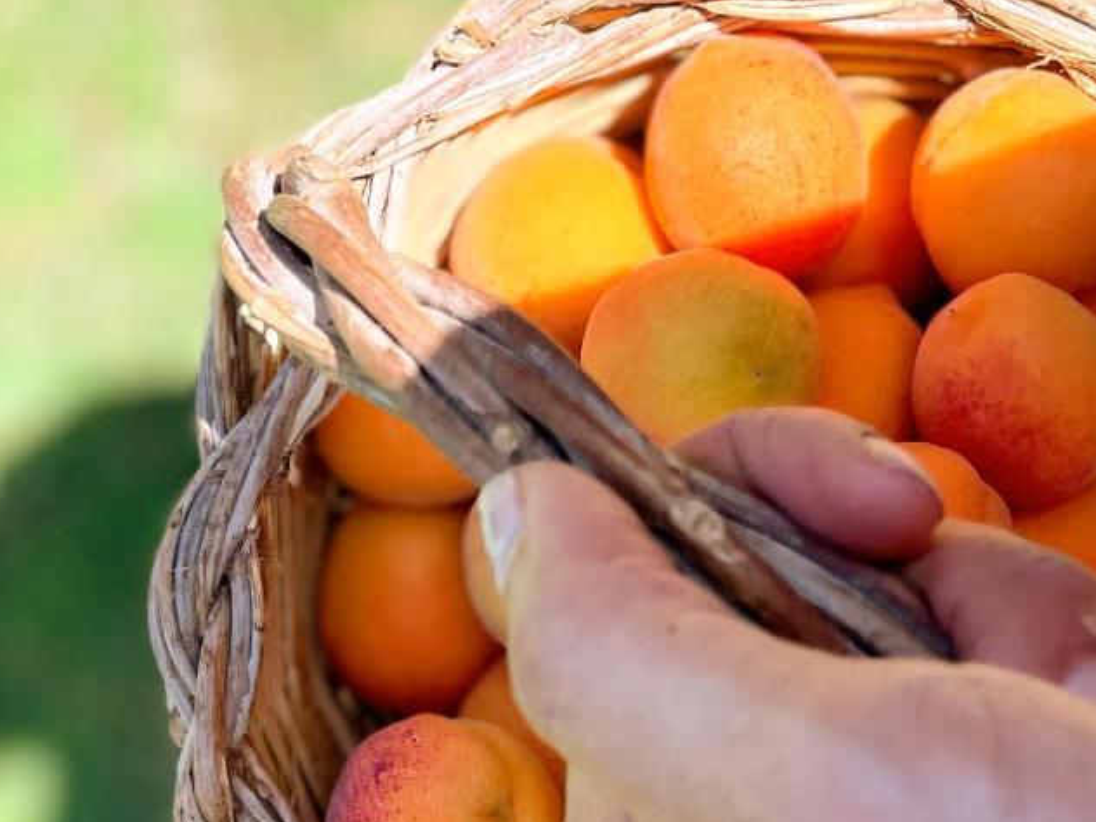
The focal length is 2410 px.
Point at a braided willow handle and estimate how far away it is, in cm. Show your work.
Position in the image: (528, 403)
Endpoints: (226, 210), (949, 652)
Size in pixels = sqrt((949 - 226)^2 + (652 - 210)^2) = 847 px
Physical size ≈ 12.6 cm
Depth = focal length * physical size / size in pixels = 2410 * 12.6 / 847 = 35.9 cm
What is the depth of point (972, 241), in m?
0.466
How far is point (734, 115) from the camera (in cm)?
45.0
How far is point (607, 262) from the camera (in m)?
0.473
